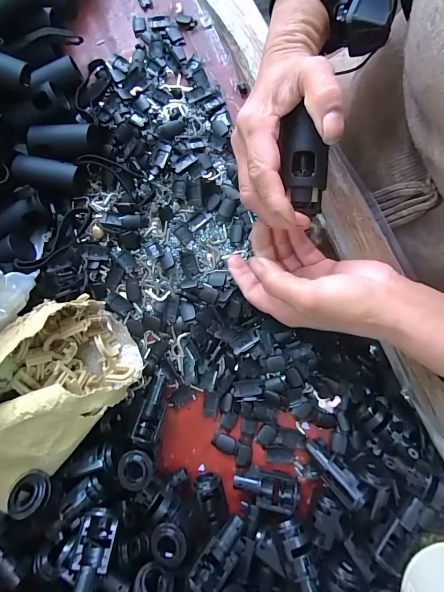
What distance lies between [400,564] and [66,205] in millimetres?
411

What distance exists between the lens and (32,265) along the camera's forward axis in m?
0.306

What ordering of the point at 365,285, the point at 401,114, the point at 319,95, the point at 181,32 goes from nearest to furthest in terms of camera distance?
1. the point at 319,95
2. the point at 365,285
3. the point at 401,114
4. the point at 181,32

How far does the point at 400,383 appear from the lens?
311 millimetres

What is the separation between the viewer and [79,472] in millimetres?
294

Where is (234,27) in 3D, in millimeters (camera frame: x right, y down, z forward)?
(13, -275, 317)

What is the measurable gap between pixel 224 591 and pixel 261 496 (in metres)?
0.063

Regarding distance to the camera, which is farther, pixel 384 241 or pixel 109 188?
pixel 109 188

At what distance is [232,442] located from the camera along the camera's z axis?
12.96 inches

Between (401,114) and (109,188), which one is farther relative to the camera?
(109,188)

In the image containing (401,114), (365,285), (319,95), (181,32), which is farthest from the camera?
(181,32)

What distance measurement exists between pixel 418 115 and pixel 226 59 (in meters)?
0.201

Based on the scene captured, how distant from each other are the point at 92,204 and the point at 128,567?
294 mm

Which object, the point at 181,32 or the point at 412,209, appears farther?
the point at 181,32

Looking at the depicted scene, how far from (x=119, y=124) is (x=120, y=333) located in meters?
0.204

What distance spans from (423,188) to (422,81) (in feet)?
0.355

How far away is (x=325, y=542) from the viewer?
0.302 meters

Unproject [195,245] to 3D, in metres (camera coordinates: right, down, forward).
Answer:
(-0.025, -0.052, 0.325)

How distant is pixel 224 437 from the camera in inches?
13.02

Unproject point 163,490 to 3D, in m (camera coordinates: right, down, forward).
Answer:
(-0.047, 0.151, 0.308)

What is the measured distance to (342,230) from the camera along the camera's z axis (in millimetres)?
309

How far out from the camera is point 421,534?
302mm

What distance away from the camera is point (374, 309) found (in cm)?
21.9
